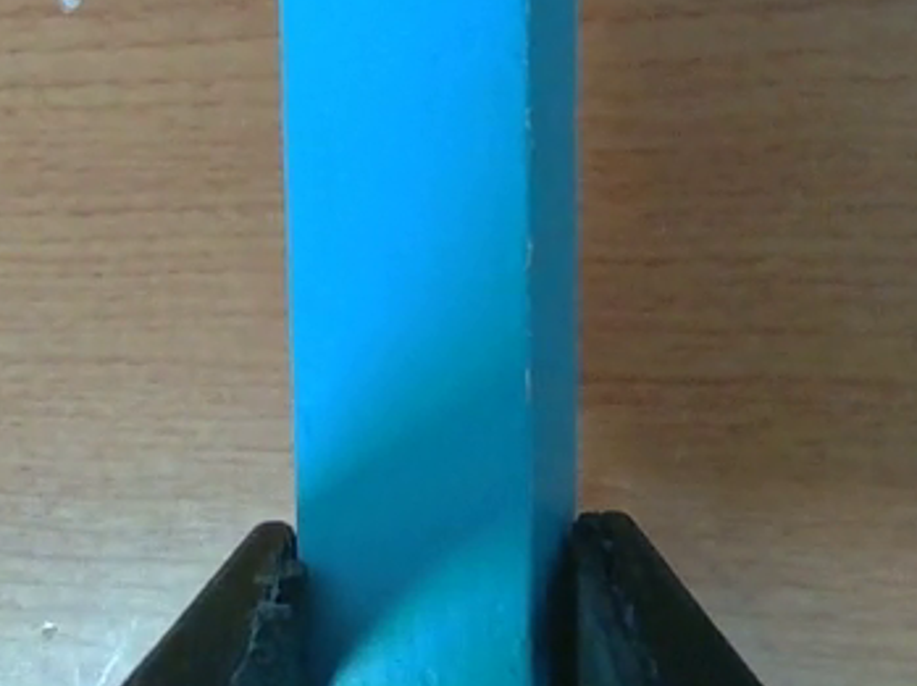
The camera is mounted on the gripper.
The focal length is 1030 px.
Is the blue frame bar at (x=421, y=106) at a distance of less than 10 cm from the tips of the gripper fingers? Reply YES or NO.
YES.
